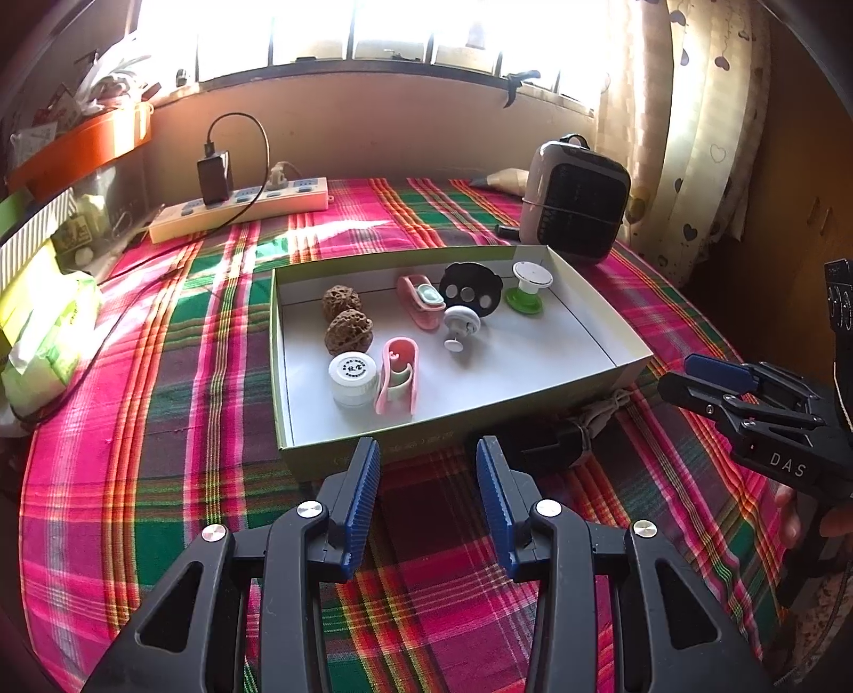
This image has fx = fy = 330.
If a radar at the camera scanned the scene, which of the power strip at (x=309, y=193) or the pink clip at (x=398, y=381) would give the shorter echo delay?

The pink clip

When handing tools across in bottom-to-top image order, which of the power strip at (x=309, y=193) or the white cap at (x=353, y=373) passes over first?

The white cap

